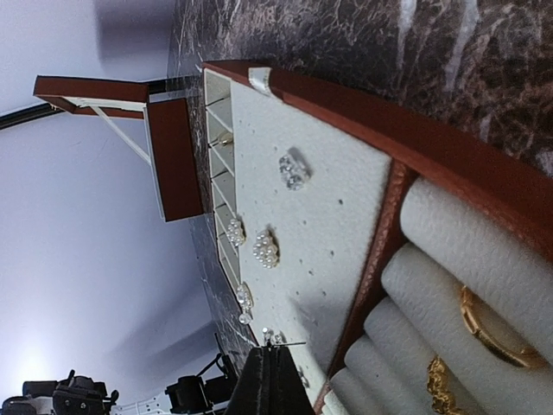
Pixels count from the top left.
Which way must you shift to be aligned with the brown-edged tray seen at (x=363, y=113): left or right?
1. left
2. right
2
